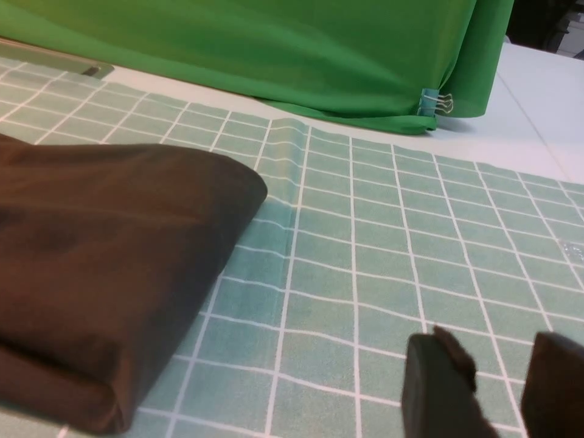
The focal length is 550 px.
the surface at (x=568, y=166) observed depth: 25.9 inches.
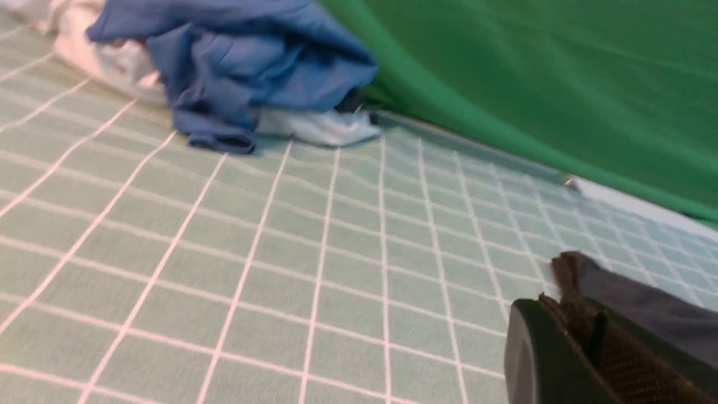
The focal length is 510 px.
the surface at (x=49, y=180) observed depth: 13.2 inches.
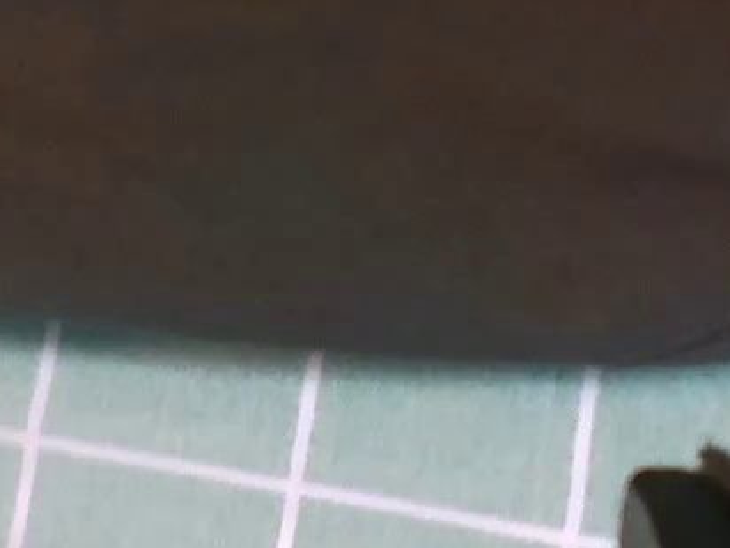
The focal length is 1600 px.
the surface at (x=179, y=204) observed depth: 11.3 inches.
